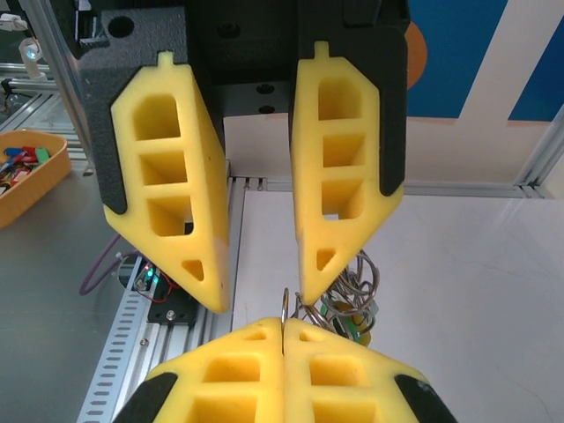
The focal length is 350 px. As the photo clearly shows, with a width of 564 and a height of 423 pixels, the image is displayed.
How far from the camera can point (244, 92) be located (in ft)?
0.410

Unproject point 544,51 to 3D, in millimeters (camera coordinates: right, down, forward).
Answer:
(492, -298, 640)

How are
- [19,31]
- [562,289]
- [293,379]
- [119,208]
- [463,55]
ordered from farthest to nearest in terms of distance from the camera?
[19,31]
[463,55]
[562,289]
[119,208]
[293,379]

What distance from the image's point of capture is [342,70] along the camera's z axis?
0.270 feet

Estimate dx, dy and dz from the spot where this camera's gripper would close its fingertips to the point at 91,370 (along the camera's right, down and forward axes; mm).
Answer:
(-249, 175, 356)

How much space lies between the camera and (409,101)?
706mm

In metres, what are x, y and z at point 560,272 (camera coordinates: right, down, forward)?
(0.495, 0.108, 0.604)

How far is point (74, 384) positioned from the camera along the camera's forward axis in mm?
436

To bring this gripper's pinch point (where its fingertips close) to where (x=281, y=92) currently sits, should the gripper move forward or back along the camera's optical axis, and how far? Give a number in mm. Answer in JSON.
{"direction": "forward", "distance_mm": 34}

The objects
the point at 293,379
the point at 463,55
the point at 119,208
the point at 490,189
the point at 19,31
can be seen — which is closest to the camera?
the point at 293,379

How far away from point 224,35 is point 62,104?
107.8 cm

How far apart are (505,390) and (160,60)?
566mm

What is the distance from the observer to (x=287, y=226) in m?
0.659

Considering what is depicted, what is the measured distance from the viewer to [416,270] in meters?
0.594

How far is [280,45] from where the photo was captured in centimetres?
10.5

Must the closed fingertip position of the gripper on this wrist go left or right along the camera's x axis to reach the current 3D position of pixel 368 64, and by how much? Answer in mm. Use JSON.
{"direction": "right", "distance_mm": 20}

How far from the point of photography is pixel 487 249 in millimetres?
637

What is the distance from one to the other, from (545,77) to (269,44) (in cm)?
80.6

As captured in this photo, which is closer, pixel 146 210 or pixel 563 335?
pixel 146 210

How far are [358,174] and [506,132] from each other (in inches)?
33.32

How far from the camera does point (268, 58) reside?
0.111m

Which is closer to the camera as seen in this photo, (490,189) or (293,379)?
(293,379)

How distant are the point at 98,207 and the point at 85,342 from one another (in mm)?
280

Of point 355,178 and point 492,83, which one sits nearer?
point 355,178

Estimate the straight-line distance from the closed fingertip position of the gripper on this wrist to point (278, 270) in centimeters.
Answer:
49.2

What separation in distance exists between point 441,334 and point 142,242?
21.03 inches

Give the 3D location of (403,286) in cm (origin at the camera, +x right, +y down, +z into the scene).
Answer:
(20.3, 12.4, 56.9)
